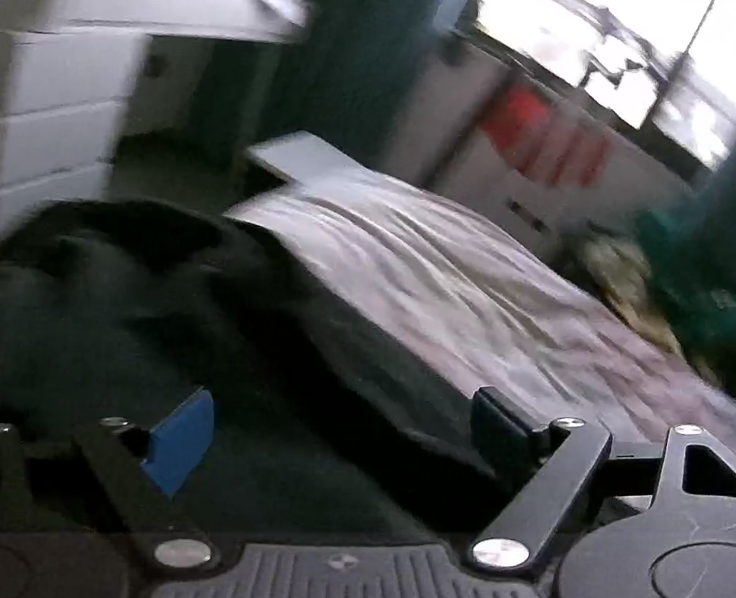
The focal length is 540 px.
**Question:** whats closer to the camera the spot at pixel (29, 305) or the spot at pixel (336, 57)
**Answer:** the spot at pixel (29, 305)

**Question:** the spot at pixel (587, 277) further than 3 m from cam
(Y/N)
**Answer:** N

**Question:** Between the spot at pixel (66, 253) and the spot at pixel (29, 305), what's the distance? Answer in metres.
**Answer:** 0.06 m

